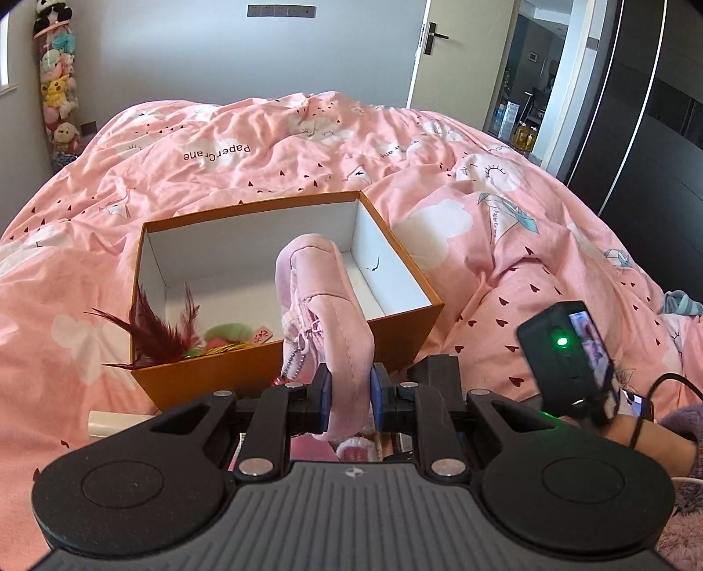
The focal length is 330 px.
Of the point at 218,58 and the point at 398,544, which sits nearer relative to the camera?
the point at 398,544

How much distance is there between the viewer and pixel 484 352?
0.329 meters

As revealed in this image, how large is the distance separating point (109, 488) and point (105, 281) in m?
0.470

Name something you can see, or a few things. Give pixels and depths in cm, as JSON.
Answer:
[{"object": "pink pouch", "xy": [322, 307], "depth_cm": 15.6}, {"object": "orange box", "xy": [407, 325], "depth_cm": 32.2}, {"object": "pink duvet", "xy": [505, 228], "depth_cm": 43.3}]

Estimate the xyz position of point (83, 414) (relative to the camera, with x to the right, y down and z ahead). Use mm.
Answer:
(-281, 126, 239)

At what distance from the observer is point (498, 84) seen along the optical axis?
210.1 cm

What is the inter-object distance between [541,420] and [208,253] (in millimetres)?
435

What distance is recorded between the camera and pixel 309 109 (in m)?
0.978

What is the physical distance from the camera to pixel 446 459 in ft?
0.206

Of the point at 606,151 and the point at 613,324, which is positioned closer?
the point at 613,324

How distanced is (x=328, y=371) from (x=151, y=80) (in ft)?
7.653

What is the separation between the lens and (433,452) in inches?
2.59

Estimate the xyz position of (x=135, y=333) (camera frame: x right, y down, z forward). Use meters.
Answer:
(-0.195, 0.035, 0.247)

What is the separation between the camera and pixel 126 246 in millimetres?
421

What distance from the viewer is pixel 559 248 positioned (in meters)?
0.436

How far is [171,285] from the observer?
0.427 metres

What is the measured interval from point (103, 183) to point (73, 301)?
41.9 cm

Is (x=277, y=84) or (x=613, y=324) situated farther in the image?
(x=277, y=84)
